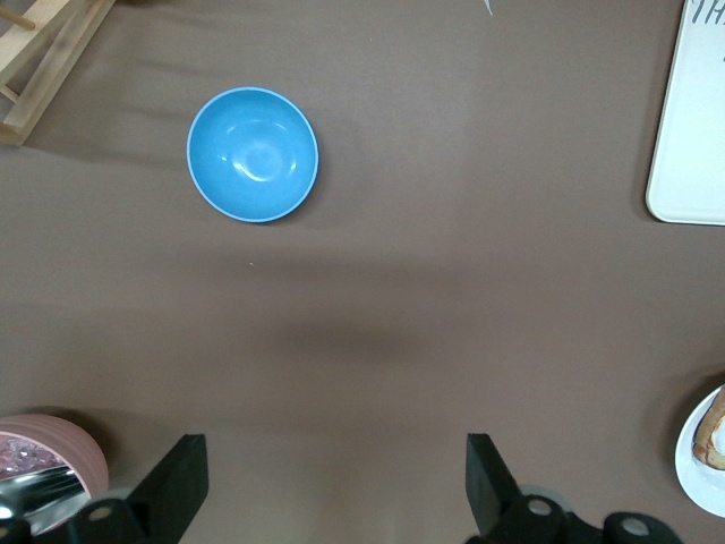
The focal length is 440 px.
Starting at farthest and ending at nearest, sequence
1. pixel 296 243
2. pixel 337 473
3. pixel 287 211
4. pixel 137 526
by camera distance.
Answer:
1. pixel 337 473
2. pixel 296 243
3. pixel 287 211
4. pixel 137 526

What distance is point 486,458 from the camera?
12.9 cm

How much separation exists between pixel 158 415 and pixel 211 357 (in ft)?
0.364

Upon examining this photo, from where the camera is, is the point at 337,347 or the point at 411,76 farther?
the point at 337,347

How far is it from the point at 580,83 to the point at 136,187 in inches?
20.50

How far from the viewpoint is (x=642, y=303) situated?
0.553m

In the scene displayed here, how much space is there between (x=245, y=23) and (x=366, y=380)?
0.438 meters

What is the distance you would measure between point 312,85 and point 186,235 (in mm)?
226

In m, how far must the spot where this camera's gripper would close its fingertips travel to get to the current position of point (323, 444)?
0.454

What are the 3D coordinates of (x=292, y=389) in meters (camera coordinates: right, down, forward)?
(-0.095, 0.145, 0.566)

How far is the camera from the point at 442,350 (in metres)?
0.559

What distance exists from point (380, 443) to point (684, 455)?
407 millimetres

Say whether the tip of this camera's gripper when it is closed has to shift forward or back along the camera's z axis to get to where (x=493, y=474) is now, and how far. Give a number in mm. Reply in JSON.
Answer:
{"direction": "back", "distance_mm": 44}

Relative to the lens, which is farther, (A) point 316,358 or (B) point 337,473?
(B) point 337,473

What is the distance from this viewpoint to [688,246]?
21.18 inches

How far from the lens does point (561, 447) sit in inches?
23.52

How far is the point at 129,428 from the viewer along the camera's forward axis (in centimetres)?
57.3

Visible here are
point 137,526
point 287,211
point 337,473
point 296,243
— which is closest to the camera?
point 137,526

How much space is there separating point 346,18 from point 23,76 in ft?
1.169

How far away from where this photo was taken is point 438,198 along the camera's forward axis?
51.6cm

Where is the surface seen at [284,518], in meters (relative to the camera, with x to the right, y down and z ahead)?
(-0.114, 0.339, 0.611)

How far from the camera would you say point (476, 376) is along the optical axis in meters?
0.569

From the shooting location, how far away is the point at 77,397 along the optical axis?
1.841ft

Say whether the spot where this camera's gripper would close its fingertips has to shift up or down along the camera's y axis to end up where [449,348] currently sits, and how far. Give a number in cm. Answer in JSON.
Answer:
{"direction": "down", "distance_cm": 2.9}

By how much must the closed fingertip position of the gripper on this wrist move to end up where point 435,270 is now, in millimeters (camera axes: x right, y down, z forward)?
(95, -70, 371)

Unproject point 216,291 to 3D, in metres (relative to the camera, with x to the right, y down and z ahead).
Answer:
(-0.182, 0.018, 0.534)

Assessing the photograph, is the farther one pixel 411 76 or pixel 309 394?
pixel 309 394
